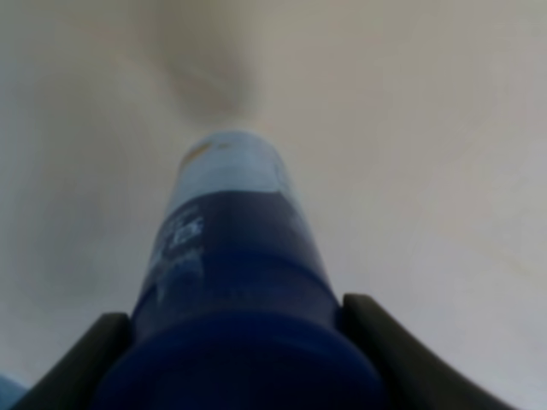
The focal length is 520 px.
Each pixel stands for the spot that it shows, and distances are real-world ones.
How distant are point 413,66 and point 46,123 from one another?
22.1 cm

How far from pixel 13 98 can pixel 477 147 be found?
280 millimetres

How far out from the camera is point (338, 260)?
338 mm

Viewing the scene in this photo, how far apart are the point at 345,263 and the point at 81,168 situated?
0.176m

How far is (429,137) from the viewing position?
31.8 centimetres

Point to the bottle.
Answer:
[226,256]

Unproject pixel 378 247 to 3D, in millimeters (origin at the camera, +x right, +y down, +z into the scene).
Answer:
(64, 20, 335)

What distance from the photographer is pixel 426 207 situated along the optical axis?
1.077 feet

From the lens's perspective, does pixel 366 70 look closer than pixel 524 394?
Yes

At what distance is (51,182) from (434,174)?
0.237 m

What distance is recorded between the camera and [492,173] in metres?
0.322

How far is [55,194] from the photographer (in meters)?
0.332

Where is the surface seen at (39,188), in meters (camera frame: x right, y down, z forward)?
(-0.149, -0.017, 0.331)

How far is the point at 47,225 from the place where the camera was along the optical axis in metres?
0.337

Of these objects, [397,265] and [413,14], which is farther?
[397,265]

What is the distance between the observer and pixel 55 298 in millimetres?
349

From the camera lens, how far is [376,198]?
1.074 feet
